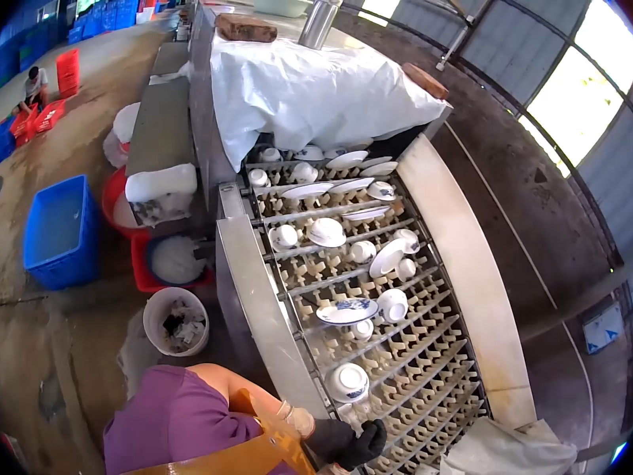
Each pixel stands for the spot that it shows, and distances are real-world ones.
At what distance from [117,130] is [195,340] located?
1.798 metres

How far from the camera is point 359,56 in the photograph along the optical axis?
458 mm

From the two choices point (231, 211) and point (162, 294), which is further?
point (162, 294)

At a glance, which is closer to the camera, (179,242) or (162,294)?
(162,294)

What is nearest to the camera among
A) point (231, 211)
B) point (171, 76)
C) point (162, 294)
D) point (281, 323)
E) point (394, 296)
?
point (281, 323)

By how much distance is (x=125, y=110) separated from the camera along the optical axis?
131.4 cm

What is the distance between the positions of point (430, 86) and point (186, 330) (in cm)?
146.8

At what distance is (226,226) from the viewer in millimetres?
552

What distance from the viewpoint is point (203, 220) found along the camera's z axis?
1.123 meters

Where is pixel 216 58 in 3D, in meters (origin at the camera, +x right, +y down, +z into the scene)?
(-0.180, -0.320, 0.321)

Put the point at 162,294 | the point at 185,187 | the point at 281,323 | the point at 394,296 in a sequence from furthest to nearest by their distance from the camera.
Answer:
the point at 162,294 > the point at 185,187 > the point at 394,296 > the point at 281,323

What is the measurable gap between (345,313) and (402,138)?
2.208 feet

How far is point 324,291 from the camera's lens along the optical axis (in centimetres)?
67.1

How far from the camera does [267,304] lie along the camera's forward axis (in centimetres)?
50.6

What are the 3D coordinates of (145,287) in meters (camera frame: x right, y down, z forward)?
(-0.849, 0.248, 0.973)

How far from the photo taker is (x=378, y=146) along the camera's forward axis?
93.4cm

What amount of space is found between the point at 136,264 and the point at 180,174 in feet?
2.159

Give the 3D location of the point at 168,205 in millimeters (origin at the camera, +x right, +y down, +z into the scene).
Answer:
(-525, -113, 744)

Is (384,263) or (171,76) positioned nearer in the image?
(384,263)

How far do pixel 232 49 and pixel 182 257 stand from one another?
1142 millimetres

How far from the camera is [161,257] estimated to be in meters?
1.122

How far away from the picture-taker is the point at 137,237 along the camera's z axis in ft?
3.502

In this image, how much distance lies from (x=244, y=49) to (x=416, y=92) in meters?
0.497
